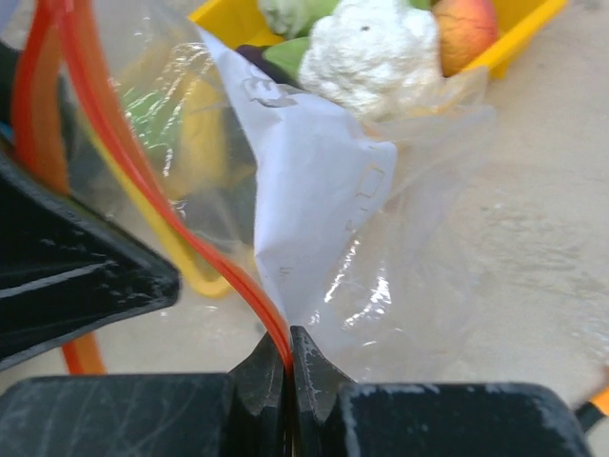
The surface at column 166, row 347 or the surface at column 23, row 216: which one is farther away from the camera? the surface at column 166, row 347
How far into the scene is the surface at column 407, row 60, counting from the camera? 31.5 cm
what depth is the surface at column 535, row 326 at 30.3 cm
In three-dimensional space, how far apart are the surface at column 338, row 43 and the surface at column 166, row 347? 28.9 cm
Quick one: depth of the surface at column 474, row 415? 3.2 cm
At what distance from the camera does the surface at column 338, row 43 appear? 31.8 cm
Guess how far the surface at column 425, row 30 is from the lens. 31.8 cm
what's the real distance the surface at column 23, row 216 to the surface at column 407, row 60 28.3 cm
